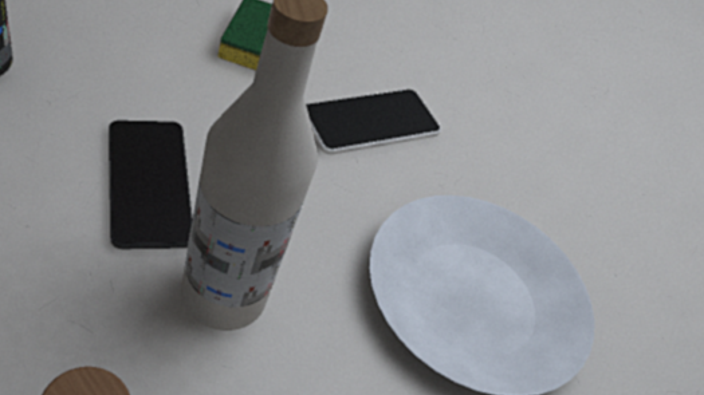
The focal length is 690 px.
camera-to-plate at column 482, row 296 distance (inches)	26.3
distance from camera to the sponge at column 246, row 34 (inches)	30.6
how much farther the spot at column 444, row 35 is than the spot at column 408, row 121 (inches)	5.4
the spot at column 156, row 245 camera depth (inches)	23.4
closer: the spot at column 70, row 243 or the spot at column 482, row 204	spot at column 70, row 243
the spot at column 228, row 173 distance to camera (inches)	17.0
the spot at column 255, row 218 depth (inches)	17.9
